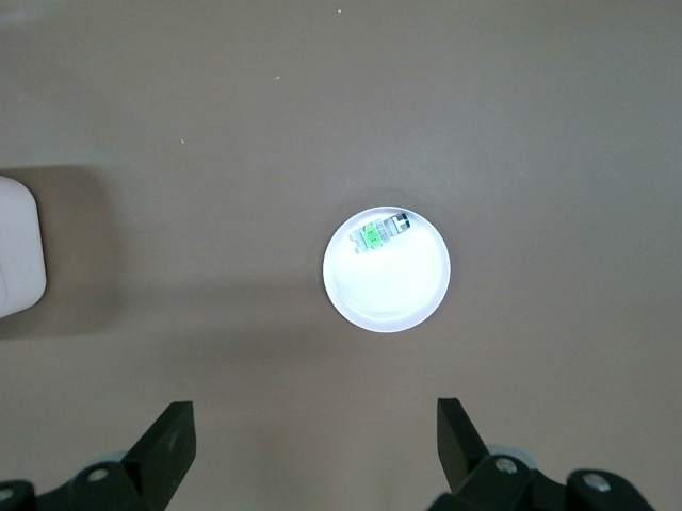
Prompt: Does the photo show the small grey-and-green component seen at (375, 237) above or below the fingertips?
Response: above

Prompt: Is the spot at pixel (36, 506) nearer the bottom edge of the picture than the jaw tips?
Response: yes

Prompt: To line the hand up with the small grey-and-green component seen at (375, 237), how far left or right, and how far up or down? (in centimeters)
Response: right by 6.0cm and up by 3.8cm

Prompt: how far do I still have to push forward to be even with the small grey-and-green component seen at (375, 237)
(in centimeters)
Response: about 42.2cm

